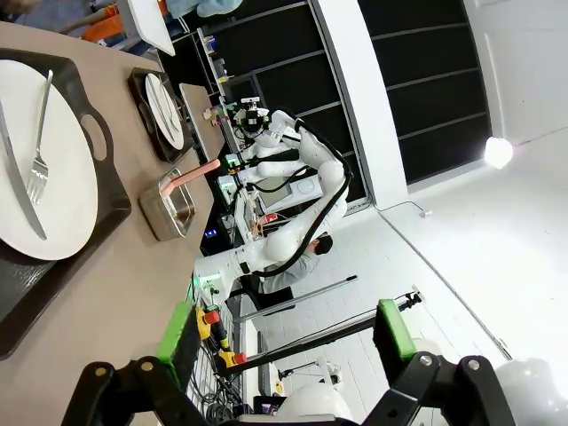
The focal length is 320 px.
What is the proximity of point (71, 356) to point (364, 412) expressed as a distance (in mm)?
2655

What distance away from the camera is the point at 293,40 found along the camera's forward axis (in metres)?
4.554

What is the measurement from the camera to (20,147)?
0.896 ft

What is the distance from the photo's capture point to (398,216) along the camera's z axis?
4894mm

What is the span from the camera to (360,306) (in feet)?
11.325

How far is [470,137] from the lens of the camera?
207.50 inches

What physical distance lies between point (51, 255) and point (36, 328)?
0.265 ft

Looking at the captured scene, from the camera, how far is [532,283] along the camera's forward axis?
2.590 m

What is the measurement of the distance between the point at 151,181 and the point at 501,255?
3.803m

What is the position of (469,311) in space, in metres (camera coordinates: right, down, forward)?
(1.826, 0.910, 2.703)

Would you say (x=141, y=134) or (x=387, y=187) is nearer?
(x=141, y=134)

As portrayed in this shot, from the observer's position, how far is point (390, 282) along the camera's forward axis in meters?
3.616

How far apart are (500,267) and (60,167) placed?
384.3cm

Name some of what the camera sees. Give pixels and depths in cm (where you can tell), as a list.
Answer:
- white plate (62, 169): 35.1 cm
- steel pan (170, 207)
- brown table (134, 303): 45.5 cm

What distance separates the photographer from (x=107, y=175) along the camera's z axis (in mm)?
472

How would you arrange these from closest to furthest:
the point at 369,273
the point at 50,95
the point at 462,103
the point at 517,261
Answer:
1. the point at 50,95
2. the point at 517,261
3. the point at 369,273
4. the point at 462,103

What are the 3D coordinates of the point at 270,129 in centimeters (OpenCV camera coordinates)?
(-5.5, -37.6, 133.3)

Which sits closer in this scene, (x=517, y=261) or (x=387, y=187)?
(x=517, y=261)
